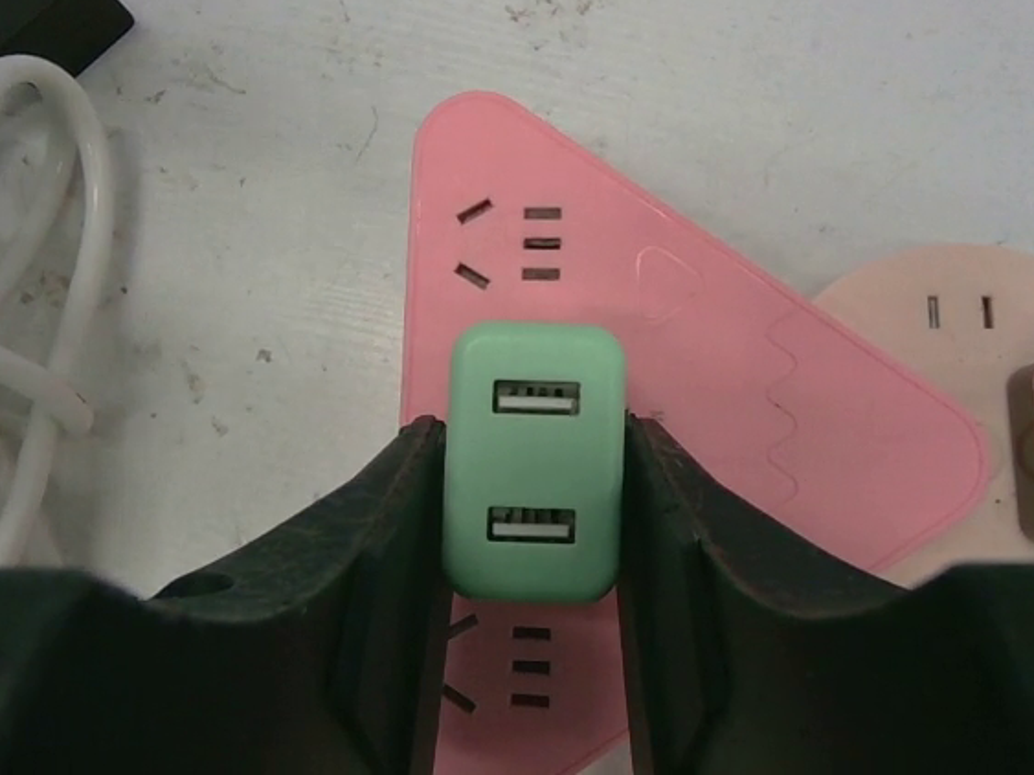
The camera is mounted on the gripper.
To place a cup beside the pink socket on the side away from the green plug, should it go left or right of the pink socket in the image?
right
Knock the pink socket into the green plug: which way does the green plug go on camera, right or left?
left
